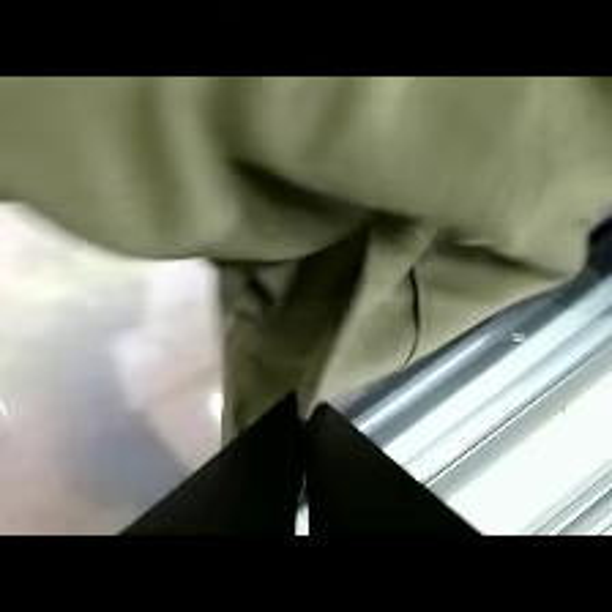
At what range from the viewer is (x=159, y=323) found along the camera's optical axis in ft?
0.70

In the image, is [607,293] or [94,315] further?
[607,293]

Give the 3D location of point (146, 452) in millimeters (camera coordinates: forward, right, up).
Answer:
(233, -49, -48)

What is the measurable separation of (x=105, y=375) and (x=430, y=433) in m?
0.15

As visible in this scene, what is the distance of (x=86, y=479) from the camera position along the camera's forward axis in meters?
0.23

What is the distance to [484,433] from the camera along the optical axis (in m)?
0.31

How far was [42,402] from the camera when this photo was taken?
0.21 metres

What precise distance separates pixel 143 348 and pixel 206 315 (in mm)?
23

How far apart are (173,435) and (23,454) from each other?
0.05 metres

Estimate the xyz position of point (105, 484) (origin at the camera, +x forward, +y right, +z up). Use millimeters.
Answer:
(230, -63, -59)

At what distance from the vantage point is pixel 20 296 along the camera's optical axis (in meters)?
0.19

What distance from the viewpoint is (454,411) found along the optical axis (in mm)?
301

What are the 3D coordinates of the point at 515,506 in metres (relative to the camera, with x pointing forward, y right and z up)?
(0.337, 0.118, -0.098)

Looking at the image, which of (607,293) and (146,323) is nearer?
(146,323)

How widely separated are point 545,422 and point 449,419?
5.8cm

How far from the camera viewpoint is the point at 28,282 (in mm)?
191

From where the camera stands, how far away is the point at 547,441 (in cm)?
32.9

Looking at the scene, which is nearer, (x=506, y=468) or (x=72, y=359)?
(x=72, y=359)

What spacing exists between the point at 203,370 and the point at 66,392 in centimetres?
4.5

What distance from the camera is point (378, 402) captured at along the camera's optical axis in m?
0.28

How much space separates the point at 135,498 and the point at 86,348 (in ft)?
0.21
